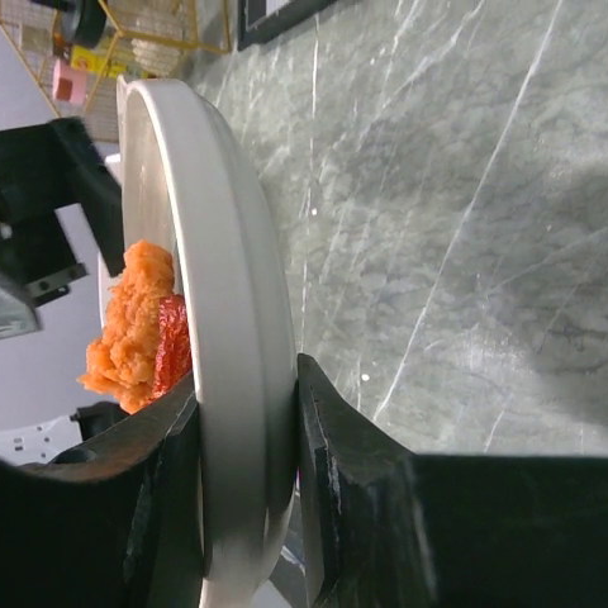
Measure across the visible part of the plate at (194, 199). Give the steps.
True span: about 13.2 cm
Opposite edges: (166, 80), (271, 568)
Span in pixels = sqrt((271 - 166)^2 + (568 - 80)^2) = 499 px
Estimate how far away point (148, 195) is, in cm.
23.4
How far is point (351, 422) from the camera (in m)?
0.091
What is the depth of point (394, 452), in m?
0.076
